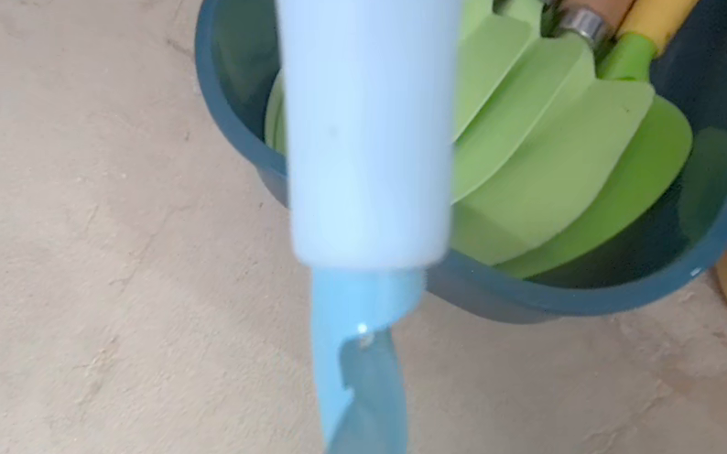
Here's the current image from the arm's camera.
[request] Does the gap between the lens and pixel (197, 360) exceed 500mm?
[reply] No.
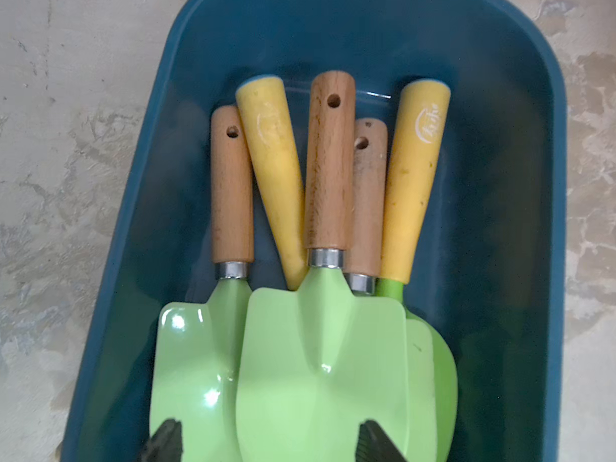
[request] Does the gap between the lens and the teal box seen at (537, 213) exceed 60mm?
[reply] Yes.
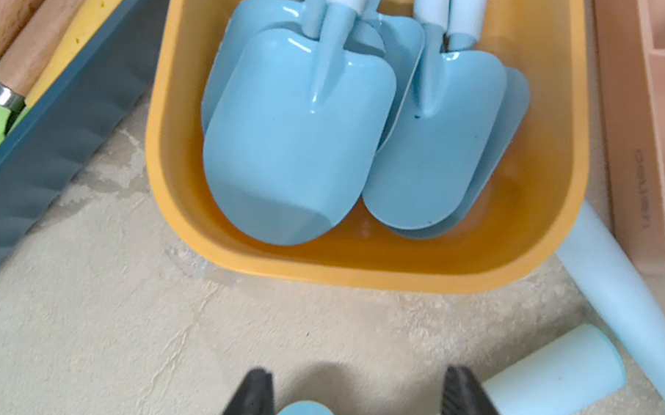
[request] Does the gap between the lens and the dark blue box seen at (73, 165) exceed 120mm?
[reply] Yes.
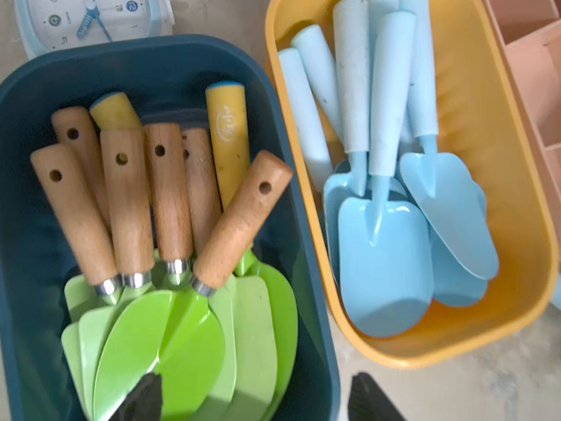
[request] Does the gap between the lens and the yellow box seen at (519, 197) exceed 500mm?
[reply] No.
